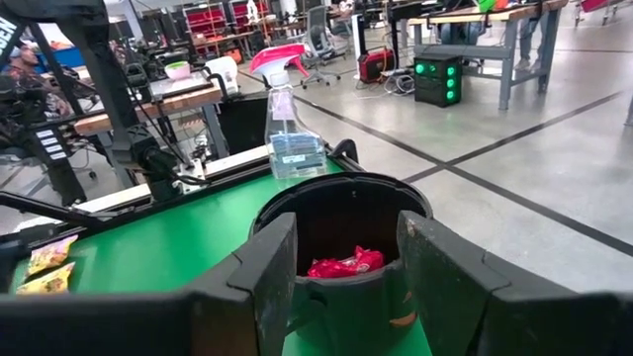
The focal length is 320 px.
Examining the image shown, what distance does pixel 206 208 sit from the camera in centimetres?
64.0

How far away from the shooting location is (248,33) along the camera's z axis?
5.021 metres

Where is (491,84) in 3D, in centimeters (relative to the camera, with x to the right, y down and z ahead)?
(199.7, -103.2, 361.9)

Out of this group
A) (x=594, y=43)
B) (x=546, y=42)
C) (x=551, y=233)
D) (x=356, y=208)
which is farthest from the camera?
(x=594, y=43)

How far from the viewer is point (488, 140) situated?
249.3 centimetres

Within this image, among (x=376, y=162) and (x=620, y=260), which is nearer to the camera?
(x=620, y=260)

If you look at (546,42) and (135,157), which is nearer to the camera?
(135,157)

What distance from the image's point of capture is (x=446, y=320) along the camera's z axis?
0.075 metres

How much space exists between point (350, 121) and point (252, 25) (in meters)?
2.798

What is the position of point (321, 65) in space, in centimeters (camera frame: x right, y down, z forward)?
(11.2, -182.0, 532.2)

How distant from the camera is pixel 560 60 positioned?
3917 millimetres

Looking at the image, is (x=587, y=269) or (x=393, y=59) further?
(x=393, y=59)

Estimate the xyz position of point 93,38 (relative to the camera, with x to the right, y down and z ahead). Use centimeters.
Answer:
(-36.2, -22.4, 51.8)

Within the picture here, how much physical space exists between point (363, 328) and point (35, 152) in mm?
2053

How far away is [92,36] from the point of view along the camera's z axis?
0.517 meters

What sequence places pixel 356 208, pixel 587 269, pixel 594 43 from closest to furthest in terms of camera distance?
1. pixel 356 208
2. pixel 587 269
3. pixel 594 43

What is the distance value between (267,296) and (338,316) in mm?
212

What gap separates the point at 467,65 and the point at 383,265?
365.6 centimetres

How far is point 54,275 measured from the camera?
0.503 metres

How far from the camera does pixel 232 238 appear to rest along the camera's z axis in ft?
1.759

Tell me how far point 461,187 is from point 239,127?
5.329ft

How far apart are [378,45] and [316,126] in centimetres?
208.8

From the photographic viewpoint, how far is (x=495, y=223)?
1.675 meters
